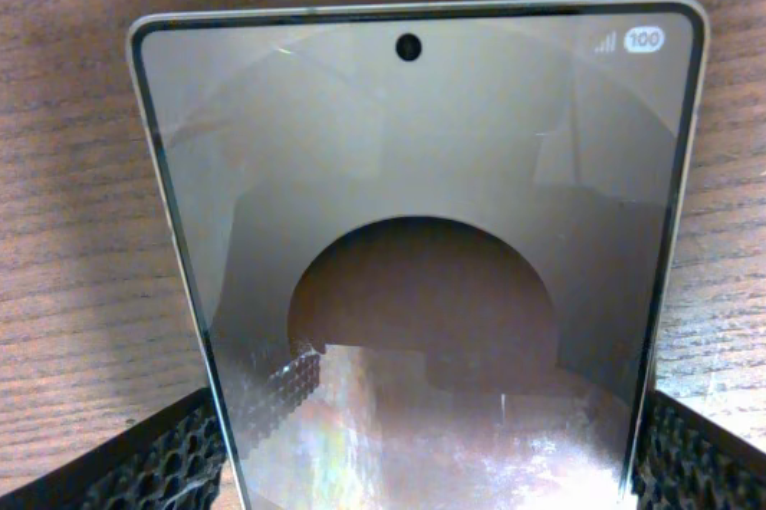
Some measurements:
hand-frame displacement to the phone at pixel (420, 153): Left 0.1 centimeters, then up 5.5 centimeters, then back 0.4 centimeters.
